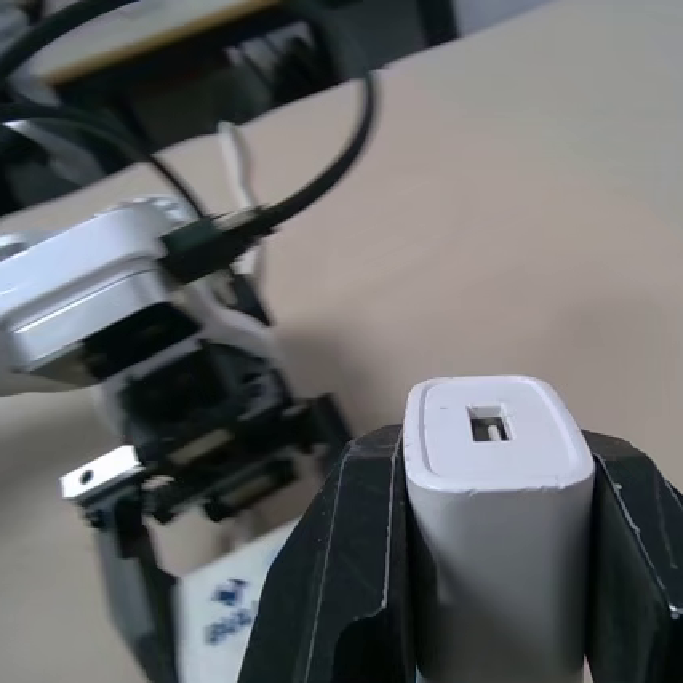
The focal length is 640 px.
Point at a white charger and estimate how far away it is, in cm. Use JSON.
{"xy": [498, 459], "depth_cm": 7.3}
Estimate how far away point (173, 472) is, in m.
0.20
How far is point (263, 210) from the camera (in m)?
0.18
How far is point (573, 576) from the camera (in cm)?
7.2
